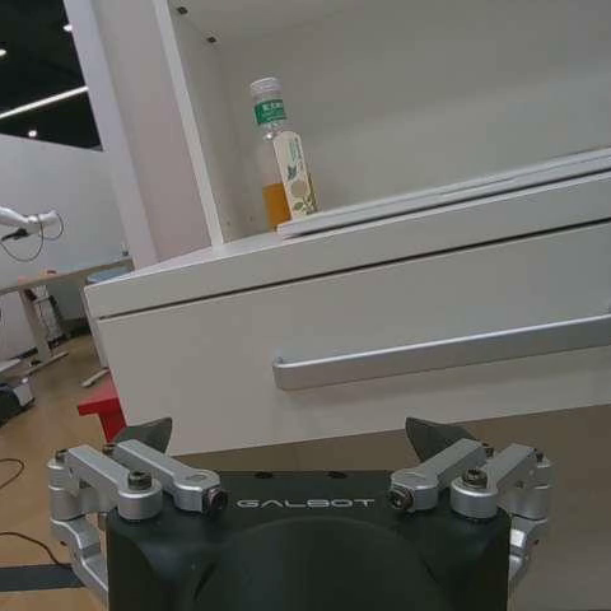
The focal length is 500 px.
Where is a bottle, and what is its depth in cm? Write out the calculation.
Position in the image: (289, 194)
Endpoints: (257, 155), (302, 147)
Span in pixels = √((302 − 257)² + (155 − 147)²) = 46 px
True span ≈ 6.1 cm
Depth = focal length × true span / span in pixels = 500 × 6.1 / 46 = 66.3 cm
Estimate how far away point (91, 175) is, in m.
6.10
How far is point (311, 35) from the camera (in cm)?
82.4
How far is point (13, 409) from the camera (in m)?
2.76
